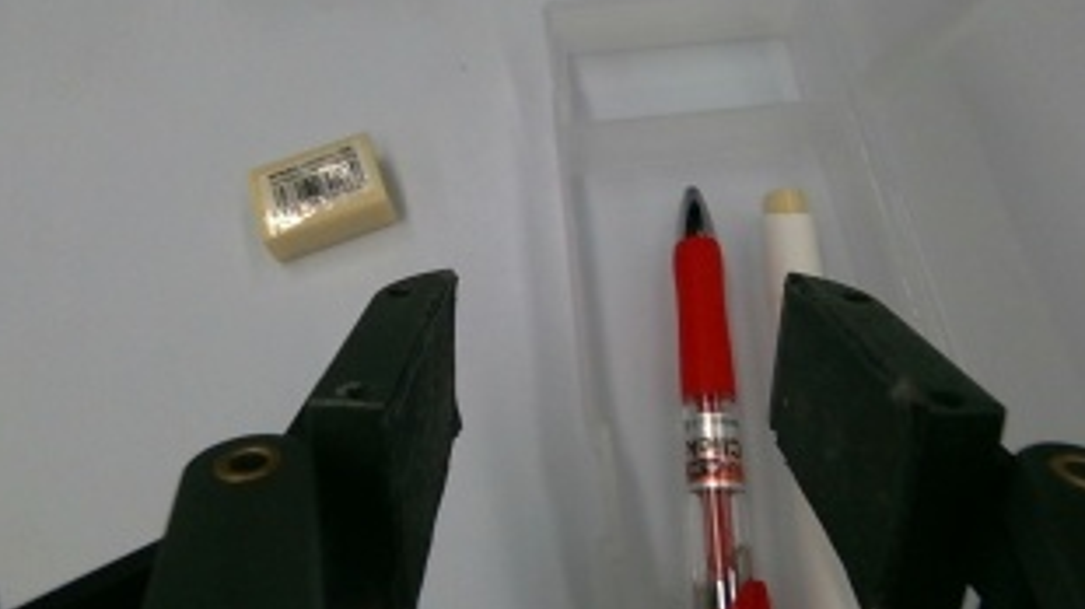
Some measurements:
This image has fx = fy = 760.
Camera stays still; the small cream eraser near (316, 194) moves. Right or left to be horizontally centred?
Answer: right
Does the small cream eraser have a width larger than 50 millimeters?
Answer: no
